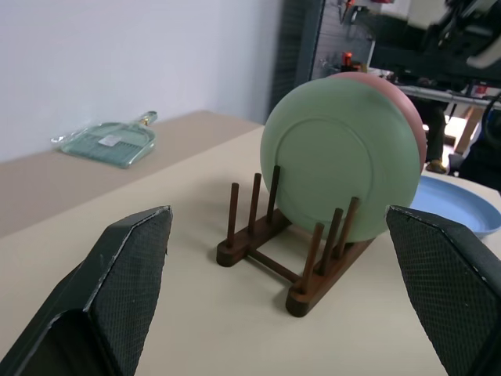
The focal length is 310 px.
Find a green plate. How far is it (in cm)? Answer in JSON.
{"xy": [340, 141], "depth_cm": 31.0}
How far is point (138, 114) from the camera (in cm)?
71.4
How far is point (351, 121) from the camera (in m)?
0.296
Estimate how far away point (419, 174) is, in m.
0.298
